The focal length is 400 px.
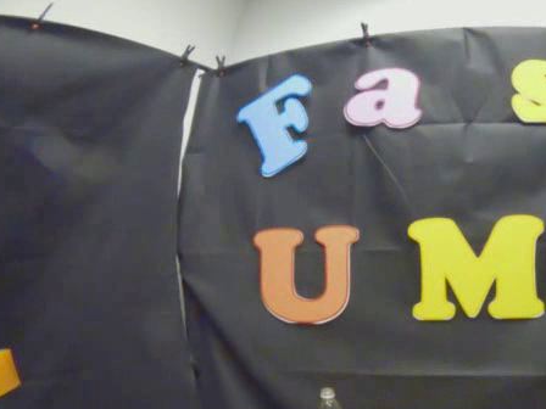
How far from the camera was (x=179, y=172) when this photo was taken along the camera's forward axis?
1454mm

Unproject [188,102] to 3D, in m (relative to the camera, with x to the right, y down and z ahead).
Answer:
(-0.366, -0.455, 1.499)

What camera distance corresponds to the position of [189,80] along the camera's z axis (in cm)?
152.2

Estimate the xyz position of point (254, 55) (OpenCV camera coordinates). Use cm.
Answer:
(-14.9, -76.0, 168.5)

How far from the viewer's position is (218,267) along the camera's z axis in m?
1.242

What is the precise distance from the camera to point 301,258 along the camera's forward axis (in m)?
1.142

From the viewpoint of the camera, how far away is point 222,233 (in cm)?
127.3

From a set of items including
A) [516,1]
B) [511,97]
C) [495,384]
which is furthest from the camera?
[516,1]

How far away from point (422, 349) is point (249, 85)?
119.2cm

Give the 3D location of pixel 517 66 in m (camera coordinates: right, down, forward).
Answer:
(0.698, -0.546, 1.005)

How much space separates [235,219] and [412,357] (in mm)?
722

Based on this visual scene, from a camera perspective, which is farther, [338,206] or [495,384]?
[338,206]

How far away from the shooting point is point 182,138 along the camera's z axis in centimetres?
144.3

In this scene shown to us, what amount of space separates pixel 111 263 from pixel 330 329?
0.785m

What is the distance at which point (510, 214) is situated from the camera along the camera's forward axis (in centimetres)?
89.1

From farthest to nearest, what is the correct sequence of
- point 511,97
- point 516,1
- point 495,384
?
point 516,1 → point 511,97 → point 495,384

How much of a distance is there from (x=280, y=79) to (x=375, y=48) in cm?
35.3

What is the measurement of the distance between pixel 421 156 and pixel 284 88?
57.7cm

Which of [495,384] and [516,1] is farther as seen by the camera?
[516,1]

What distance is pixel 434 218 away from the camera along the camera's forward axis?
0.993 metres

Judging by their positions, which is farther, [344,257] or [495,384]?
[344,257]

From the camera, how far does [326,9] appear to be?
5.240 feet

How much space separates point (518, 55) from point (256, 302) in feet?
3.985
